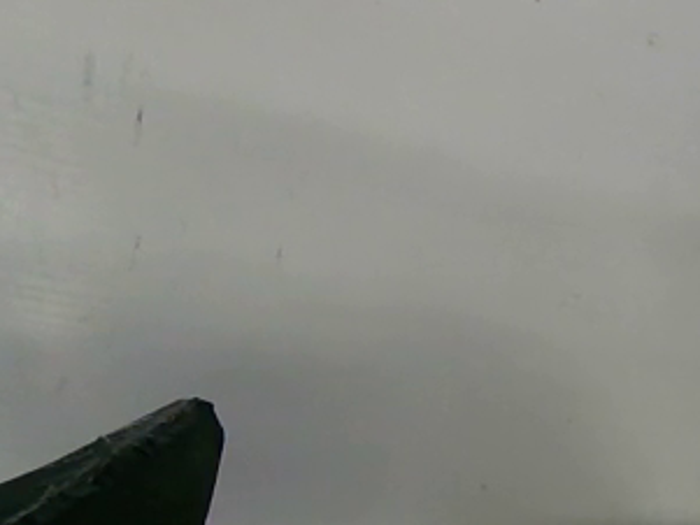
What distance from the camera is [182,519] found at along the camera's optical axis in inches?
5.50

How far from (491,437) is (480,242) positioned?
0.342ft

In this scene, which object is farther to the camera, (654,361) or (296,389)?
(654,361)

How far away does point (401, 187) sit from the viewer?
1.536ft

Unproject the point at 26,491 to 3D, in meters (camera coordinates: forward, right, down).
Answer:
(0.107, -0.036, 0.026)

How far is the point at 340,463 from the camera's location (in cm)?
44.9

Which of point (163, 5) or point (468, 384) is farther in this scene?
point (468, 384)

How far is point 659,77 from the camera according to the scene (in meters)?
0.530

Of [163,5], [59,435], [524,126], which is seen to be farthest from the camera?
[524,126]

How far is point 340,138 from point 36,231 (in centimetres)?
14.4

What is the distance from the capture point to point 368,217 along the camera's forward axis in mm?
461

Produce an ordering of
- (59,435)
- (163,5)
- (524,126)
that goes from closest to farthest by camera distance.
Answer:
(59,435), (163,5), (524,126)

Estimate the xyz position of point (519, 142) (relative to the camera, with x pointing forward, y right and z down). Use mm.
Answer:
(494, 92, -65)

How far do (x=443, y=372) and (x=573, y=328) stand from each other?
0.085 m

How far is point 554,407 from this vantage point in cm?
49.4

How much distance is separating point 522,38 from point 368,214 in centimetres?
13.5

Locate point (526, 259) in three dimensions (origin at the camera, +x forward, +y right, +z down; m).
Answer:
(0.491, 0.096, -0.002)

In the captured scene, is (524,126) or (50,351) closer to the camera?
(50,351)

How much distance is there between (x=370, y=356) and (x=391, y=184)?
8.7cm

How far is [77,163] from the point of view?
1.362ft

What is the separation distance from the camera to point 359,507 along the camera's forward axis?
0.451 meters

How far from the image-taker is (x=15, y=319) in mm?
403

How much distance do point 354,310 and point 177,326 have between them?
0.084 metres
